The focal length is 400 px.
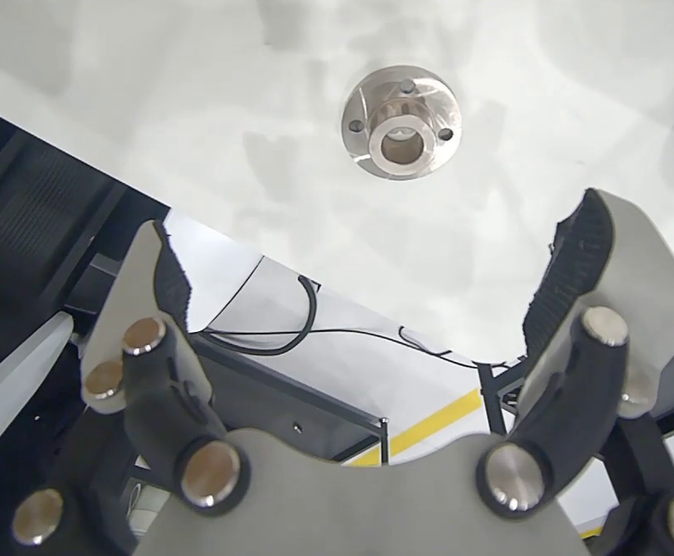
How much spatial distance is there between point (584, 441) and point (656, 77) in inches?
6.81

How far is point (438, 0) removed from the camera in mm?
139

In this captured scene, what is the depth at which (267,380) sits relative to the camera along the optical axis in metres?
1.40

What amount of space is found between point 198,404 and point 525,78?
0.564 ft

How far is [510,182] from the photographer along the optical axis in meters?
0.20

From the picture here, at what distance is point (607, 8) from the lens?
0.13 m

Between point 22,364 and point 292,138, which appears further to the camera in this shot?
point 22,364

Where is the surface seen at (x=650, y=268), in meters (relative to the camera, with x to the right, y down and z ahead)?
(0.067, -0.001, 0.078)

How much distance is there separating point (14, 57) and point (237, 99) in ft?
0.34

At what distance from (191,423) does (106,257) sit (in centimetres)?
81.6

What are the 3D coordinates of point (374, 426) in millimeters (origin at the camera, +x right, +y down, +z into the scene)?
(128, 528, 1532)

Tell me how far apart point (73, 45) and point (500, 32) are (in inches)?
7.45

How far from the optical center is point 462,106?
17.0 centimetres

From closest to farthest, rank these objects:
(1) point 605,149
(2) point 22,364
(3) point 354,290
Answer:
(1) point 605,149 → (3) point 354,290 → (2) point 22,364

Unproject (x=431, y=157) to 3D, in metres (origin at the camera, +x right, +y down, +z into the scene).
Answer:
(0.042, -0.055, 0.175)

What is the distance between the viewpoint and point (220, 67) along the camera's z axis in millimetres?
171

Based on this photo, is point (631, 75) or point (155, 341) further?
point (631, 75)

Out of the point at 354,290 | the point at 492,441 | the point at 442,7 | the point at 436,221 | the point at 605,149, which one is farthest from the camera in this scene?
the point at 354,290

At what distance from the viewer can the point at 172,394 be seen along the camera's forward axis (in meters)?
0.08

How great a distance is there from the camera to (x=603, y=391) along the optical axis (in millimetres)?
68

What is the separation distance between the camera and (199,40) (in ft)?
0.54

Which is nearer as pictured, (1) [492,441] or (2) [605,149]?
(1) [492,441]

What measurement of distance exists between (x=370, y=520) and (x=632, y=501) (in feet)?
0.16
